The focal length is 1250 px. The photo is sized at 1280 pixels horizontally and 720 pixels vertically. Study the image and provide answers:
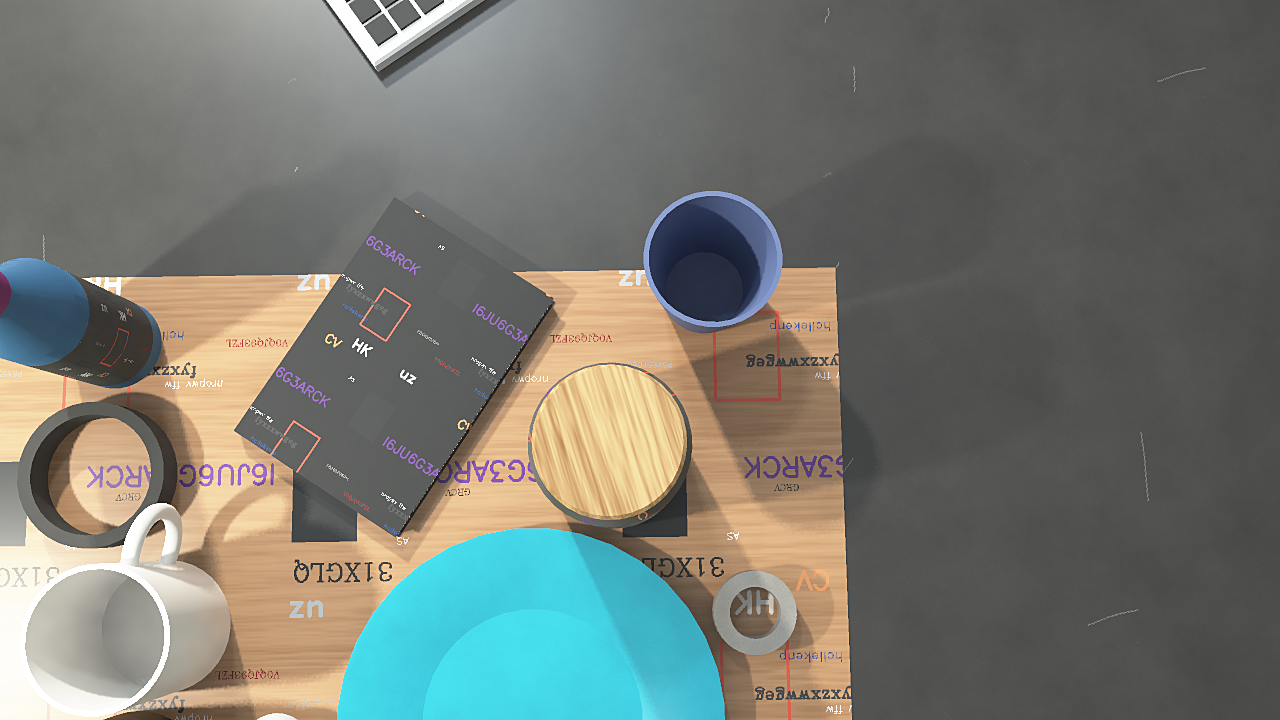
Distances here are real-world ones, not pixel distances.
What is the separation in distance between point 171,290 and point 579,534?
1.037ft

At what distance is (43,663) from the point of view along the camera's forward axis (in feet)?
2.335

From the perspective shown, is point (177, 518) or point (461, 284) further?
point (461, 284)

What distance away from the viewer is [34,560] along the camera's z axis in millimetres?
806

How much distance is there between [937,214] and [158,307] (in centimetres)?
52.2

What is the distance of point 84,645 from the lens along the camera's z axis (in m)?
0.768

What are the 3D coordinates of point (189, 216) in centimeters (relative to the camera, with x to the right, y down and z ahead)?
(-30.1, -9.6, 83.8)

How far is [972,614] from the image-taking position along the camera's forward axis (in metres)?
0.803

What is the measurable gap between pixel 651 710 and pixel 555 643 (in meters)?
0.073

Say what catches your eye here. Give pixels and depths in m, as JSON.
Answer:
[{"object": "jar", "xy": [610, 445], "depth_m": 0.663}, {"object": "mug", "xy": [120, 627], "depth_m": 0.796}]

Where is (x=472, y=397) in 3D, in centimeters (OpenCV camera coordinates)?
(-10.8, 2.4, 80.8)

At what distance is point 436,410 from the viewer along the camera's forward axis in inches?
31.74

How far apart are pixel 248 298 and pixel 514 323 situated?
179mm

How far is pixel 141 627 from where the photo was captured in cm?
79.6

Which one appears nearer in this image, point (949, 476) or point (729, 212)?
point (729, 212)

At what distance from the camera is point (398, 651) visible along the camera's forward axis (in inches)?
30.99

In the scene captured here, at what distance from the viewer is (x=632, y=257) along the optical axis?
83.5 centimetres

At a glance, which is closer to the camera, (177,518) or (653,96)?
(177,518)
